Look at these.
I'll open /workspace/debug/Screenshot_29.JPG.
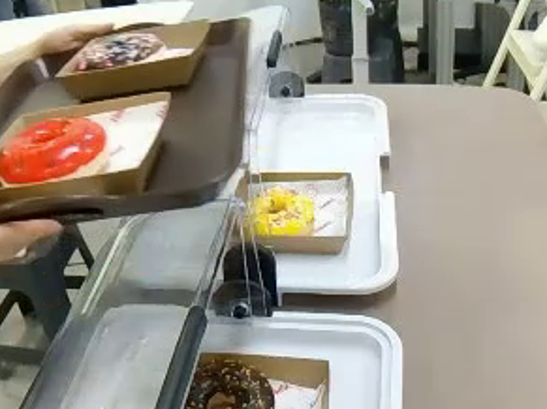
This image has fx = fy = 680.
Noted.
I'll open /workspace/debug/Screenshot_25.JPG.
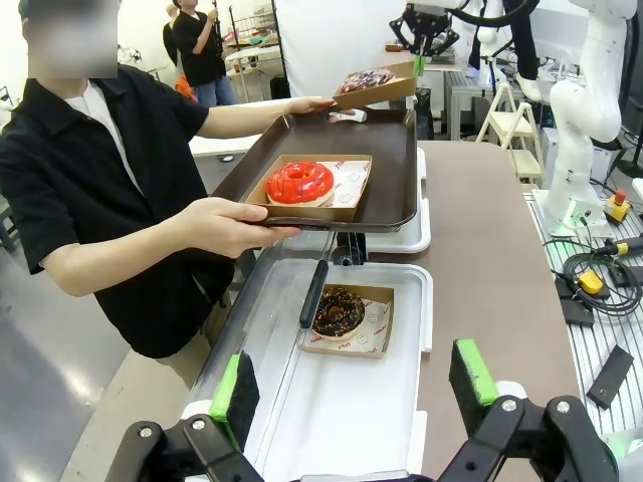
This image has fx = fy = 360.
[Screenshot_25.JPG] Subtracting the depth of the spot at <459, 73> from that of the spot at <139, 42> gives 1581 millimetres.
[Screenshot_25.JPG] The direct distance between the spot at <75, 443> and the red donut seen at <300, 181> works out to 1697 millimetres.
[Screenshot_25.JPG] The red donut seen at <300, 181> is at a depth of 457 millimetres.
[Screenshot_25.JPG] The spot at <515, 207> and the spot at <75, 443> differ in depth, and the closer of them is the spot at <515, 207>.
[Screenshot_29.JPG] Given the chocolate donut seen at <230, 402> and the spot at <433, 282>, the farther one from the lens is the spot at <433, 282>.
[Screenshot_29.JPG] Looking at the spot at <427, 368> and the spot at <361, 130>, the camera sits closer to the spot at <427, 368>.
